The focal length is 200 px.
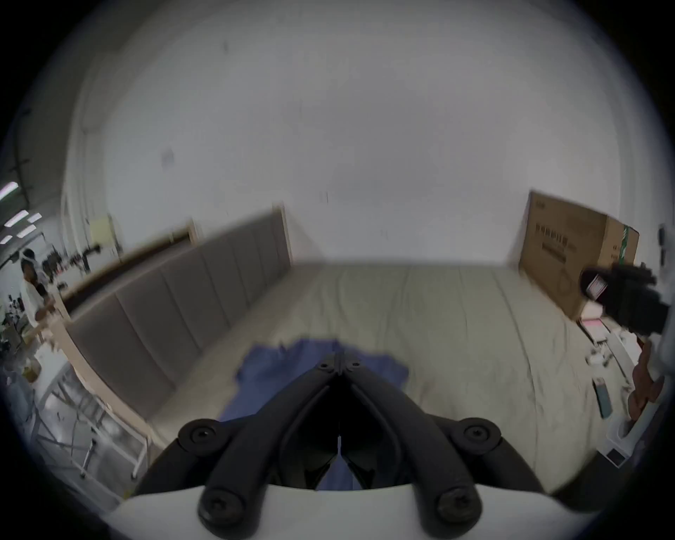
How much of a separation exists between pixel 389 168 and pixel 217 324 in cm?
105.1

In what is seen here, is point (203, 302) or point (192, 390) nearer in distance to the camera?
point (192, 390)

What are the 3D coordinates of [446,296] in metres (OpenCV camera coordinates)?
(0.466, 0.108, 0.774)

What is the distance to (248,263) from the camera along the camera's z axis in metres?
0.803

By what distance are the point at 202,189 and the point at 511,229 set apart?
6.977 ft

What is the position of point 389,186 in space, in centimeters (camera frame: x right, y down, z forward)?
(26.7, -44.3, 96.7)

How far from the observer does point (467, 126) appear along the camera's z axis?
0.719m

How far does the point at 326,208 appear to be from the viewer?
1093 millimetres

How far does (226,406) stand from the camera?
0.394m

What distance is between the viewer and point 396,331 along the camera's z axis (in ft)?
2.043

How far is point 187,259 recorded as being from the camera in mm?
506

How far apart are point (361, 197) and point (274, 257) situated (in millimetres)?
560

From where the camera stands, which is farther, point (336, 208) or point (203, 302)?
point (336, 208)

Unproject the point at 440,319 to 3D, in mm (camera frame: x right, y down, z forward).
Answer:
(367, 175, 644)

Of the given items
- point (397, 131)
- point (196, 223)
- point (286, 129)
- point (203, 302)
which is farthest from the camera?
point (196, 223)

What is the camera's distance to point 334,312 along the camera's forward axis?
76.1 centimetres

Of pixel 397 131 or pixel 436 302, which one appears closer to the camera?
pixel 436 302

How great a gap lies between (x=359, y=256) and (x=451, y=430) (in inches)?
44.67

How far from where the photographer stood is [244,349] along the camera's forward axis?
23.42 inches

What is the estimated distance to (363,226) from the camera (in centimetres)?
108.9

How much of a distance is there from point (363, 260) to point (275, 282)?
51.9cm

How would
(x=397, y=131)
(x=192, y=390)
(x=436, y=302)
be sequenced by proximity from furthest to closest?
(x=397, y=131), (x=436, y=302), (x=192, y=390)

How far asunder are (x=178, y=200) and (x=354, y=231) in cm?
156.9
